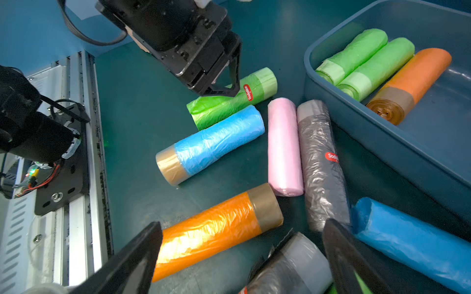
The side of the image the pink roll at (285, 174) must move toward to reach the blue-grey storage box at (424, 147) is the right.
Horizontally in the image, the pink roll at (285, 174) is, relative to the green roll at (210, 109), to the right.
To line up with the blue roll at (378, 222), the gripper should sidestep right.
